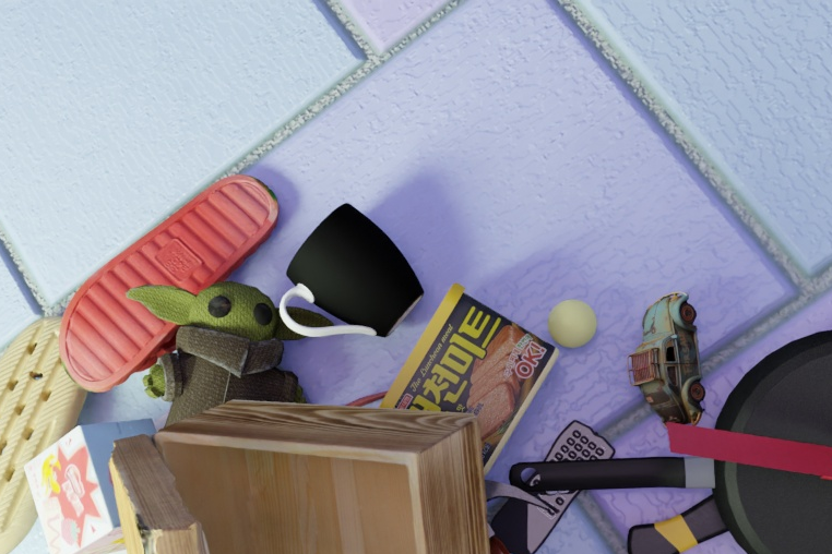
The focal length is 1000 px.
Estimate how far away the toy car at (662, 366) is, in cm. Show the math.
Endpoints: (667, 294), (682, 424)
Physical span ≈ 10.4 cm
Span in the image = √((682 - 667)² + (424 - 294)²) = 131 px
Depth = focal length · physical span / span in the image = 1000 · 10.4 / 131 = 79.4 cm
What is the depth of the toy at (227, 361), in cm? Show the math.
Endpoints: (145, 388), (302, 388)
Physical span ≈ 13.4 cm
Span in the image = 302 - 145 = 157 px
Depth = focal length · physical span / span in the image = 1000 · 13.4 / 157 = 85.4 cm
